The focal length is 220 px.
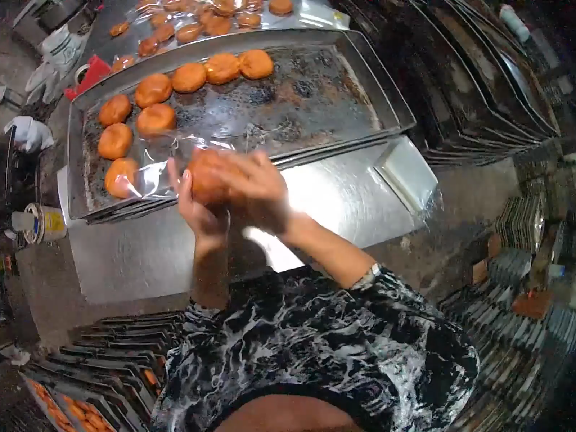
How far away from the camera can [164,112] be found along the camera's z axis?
0.40m

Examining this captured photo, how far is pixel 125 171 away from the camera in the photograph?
367mm

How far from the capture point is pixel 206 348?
280 millimetres

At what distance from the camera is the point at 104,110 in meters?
0.35

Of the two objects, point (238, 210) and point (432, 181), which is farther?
point (432, 181)

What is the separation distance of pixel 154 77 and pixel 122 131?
161 mm

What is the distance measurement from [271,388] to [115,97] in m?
0.65

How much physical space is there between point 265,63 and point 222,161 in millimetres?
358

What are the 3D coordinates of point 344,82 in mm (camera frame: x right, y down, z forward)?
(173, -378, 537)

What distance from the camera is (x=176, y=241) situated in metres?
0.55

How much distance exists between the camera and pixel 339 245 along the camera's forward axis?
1.100ft

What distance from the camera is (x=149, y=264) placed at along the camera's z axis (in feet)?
1.75

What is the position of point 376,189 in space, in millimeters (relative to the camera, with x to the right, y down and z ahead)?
(259, -78, 606)

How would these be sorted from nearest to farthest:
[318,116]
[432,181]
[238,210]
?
[238,210] < [318,116] < [432,181]

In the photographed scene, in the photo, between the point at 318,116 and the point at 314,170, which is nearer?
the point at 318,116

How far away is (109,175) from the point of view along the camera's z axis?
36.2 cm

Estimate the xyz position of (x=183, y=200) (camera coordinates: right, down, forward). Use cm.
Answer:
(-13.5, -2.1, 26.6)

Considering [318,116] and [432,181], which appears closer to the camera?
[318,116]

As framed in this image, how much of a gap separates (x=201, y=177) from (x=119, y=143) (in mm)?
278

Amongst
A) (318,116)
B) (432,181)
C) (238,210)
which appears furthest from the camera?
(432,181)

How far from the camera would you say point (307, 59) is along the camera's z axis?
0.52m

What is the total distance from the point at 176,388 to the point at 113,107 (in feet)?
1.93

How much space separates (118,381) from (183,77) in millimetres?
977
